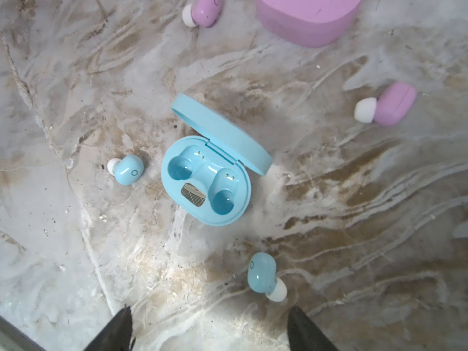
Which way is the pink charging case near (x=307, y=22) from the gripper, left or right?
The answer is right.
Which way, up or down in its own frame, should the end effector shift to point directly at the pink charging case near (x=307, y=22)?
In the tool frame, pointing straight at the pink charging case near (x=307, y=22) requires the gripper to move up.
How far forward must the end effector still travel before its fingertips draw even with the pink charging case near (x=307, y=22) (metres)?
Roughly 0.079 metres ahead of the tips.
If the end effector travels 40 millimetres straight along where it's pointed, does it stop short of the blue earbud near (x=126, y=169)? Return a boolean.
True
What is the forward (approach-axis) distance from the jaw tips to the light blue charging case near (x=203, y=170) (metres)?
The light blue charging case near (x=203, y=170) is 0.061 metres ahead.
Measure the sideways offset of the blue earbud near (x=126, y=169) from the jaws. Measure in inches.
Close to 2.1 inches to the left.
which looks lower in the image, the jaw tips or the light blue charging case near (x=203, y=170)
The jaw tips are lower in the image.
